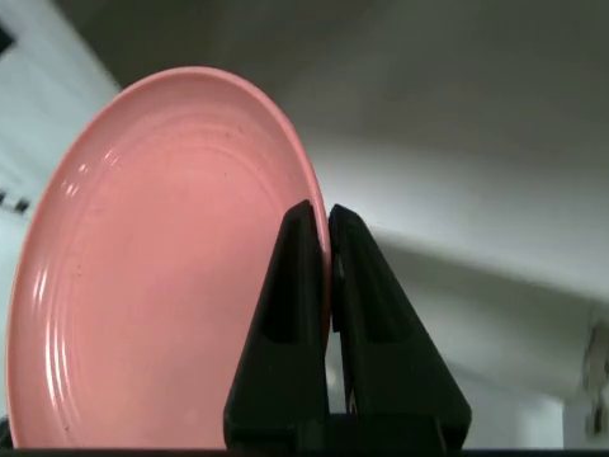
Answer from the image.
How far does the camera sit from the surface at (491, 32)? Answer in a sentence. The surface at (491, 32) is at a depth of 34.7 cm.
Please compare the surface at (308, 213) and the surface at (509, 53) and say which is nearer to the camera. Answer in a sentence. Between the surface at (308, 213) and the surface at (509, 53), the lens is nearest to the surface at (308, 213).
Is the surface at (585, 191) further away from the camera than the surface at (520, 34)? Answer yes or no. No
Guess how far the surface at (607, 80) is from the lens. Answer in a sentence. From the look of it, the surface at (607, 80) is 29.7 cm from the camera.
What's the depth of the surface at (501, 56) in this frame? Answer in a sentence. The picture puts the surface at (501, 56) at a depth of 33.3 cm.
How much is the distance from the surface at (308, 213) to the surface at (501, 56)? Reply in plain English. Straight-line distance, the surface at (308, 213) to the surface at (501, 56): 30.3 cm.
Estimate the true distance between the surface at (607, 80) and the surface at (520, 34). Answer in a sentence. Going straight from the surface at (607, 80) to the surface at (520, 34) covers 7.7 cm.
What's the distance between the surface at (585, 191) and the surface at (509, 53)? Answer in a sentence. Measured point to point, the surface at (585, 191) and the surface at (509, 53) are 13.3 cm apart.
